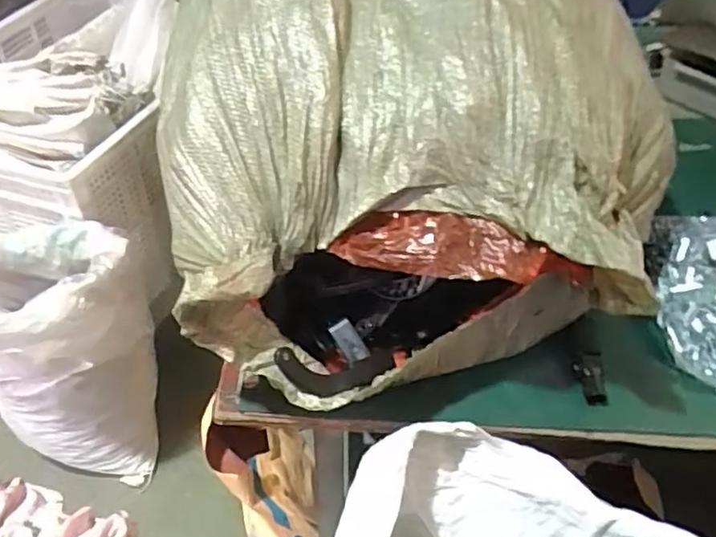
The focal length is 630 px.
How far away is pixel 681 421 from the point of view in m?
0.61

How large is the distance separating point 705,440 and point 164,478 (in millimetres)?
1166

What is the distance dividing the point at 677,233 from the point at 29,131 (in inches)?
40.10

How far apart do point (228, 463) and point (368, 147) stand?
0.74 meters

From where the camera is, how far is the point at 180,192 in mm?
629

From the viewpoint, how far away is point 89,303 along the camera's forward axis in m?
1.03

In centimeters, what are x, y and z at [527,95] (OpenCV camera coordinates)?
(13.1, -13.4, 51.7)

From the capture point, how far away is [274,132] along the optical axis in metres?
0.57

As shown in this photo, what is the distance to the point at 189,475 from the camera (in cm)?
140.3

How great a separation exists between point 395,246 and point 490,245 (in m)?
0.08

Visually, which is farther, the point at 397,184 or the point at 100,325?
the point at 100,325

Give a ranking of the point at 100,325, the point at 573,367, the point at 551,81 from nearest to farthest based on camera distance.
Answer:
the point at 551,81 < the point at 573,367 < the point at 100,325

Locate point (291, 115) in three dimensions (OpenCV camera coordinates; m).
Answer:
(-0.060, -0.136, 0.569)

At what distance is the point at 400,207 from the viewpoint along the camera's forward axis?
1.847 feet

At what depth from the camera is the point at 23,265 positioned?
44.78 inches

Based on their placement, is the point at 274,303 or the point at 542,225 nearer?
the point at 542,225

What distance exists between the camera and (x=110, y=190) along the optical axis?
122.4 centimetres

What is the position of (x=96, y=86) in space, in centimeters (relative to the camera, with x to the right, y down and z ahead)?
(-46.5, -32.4, 110.9)

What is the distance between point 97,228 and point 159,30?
434 millimetres

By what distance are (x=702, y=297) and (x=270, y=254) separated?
40.5cm

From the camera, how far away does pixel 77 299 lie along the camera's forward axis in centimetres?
102.5

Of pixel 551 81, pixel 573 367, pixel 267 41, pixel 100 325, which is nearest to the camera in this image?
pixel 551 81
